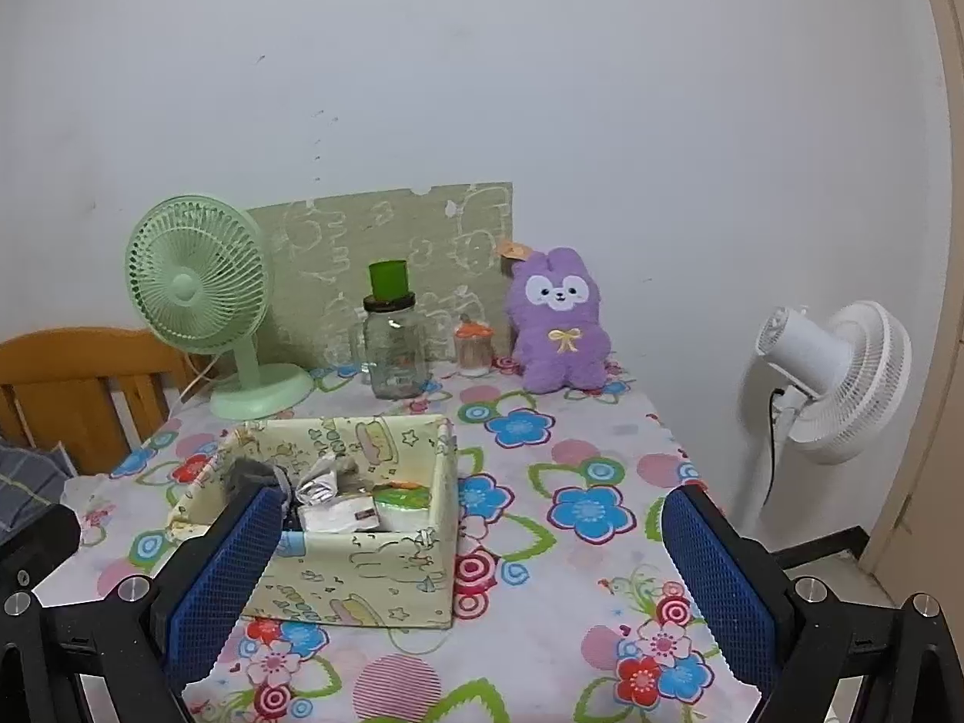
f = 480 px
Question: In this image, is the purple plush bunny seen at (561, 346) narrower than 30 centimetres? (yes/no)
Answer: yes

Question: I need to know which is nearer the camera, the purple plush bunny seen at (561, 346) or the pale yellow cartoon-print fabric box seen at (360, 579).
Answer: the pale yellow cartoon-print fabric box

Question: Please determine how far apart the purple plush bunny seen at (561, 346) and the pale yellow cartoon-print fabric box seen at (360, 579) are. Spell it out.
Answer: forty-three centimetres

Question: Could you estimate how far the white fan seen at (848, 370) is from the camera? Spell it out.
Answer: fifty-seven centimetres

